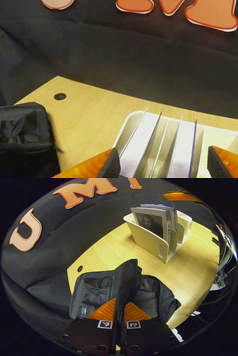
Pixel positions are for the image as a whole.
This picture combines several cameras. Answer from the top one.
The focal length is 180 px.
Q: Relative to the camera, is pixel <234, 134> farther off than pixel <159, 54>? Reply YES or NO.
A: NO.
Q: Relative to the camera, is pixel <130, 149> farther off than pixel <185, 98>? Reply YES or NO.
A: NO.
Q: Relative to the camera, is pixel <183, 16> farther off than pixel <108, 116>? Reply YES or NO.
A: NO.
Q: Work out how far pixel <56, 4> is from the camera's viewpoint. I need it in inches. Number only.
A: 25
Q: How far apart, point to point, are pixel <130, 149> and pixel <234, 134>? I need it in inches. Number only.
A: 10
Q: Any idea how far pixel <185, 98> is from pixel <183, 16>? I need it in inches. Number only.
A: 13
